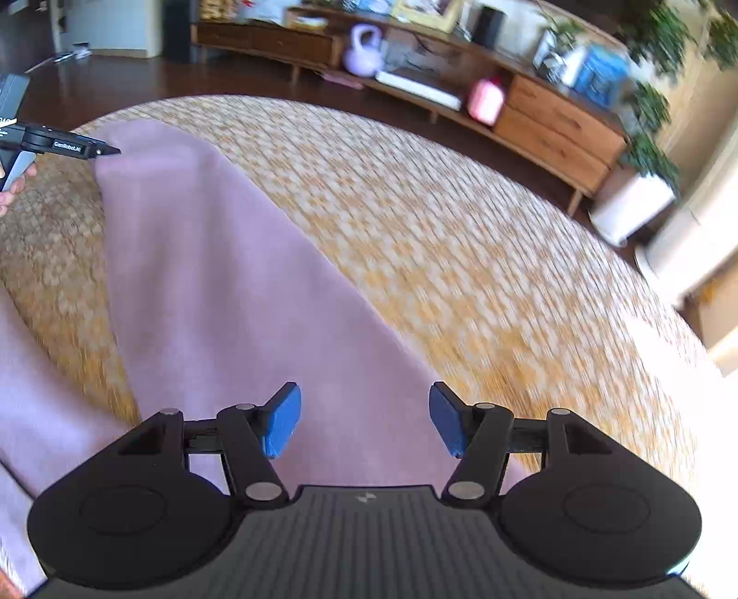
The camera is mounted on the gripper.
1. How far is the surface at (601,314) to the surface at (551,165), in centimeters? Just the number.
115
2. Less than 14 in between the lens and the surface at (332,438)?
yes
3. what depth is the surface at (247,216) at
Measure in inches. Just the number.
11
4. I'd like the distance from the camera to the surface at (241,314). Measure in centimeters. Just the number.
22
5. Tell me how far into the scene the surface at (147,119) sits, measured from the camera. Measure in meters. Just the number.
0.36
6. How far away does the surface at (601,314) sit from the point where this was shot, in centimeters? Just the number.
30
